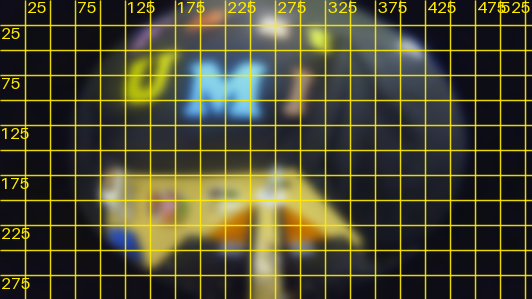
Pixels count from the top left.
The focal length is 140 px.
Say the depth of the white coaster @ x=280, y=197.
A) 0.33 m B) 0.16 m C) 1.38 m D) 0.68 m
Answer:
D)
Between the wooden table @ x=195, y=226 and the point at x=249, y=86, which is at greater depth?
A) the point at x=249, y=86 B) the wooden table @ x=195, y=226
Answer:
A)
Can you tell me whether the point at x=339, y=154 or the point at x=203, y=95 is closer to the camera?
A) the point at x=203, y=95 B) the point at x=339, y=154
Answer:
A)
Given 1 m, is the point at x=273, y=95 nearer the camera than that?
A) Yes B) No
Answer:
A)
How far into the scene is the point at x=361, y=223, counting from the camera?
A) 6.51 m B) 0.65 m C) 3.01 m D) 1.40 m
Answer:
B)
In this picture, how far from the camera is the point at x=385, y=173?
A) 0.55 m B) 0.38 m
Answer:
A)
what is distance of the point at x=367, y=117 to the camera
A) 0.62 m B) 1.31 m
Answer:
A)
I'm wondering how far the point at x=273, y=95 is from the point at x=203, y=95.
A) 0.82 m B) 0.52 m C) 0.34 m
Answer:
C)
